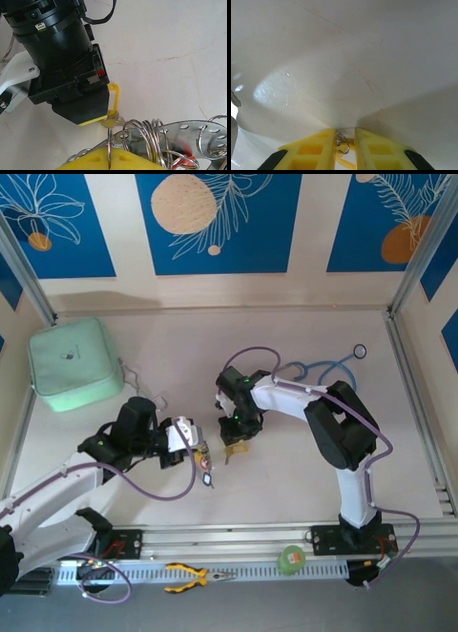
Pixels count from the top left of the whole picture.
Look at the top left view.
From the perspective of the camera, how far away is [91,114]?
19.9 cm

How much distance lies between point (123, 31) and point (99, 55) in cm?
16.4

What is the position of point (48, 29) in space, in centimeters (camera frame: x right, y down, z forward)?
(-4.8, -4.0, 13.9)

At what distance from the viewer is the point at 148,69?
0.27 meters

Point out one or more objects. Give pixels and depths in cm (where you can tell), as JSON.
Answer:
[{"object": "red tag", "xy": [188, 162]}, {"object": "yellow-tagged key", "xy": [114, 99], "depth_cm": 25.8}, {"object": "keyring", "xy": [154, 141]}, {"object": "red-and-green label", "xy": [99, 68], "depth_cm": 15.6}, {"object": "perforated metal strip", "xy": [190, 129], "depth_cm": 11.8}]

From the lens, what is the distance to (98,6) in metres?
0.36

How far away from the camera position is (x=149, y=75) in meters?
0.27

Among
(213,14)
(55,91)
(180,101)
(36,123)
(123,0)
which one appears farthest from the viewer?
(123,0)

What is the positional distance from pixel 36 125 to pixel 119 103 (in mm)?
119

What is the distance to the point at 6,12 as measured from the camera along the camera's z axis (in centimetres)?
13.1

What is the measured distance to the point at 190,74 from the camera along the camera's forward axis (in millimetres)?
260

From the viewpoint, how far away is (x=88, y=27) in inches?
7.18

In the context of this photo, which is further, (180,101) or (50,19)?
(180,101)

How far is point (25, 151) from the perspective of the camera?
246mm

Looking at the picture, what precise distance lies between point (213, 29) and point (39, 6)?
25.5 cm

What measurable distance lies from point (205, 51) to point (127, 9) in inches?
6.05

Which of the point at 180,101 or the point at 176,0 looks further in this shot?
the point at 176,0

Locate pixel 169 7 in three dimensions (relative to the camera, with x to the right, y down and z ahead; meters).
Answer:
(0.095, -0.130, 0.327)
